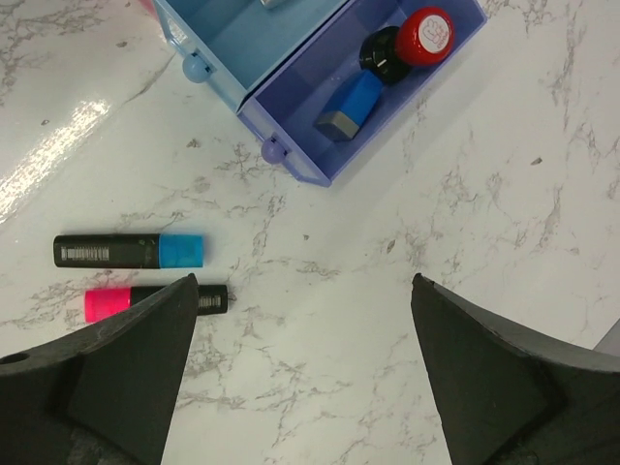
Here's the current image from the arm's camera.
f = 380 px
lateral delta fingertips to the blue block near (348, 105)
Report lengths in m. Just the number. Use signs: + is right. 0.032
Horizontal alignment with the pink highlighter near (107, 302) requires moving which way, left or right? left
I need to center on the blue highlighter near (126, 251). Shift left or right? left
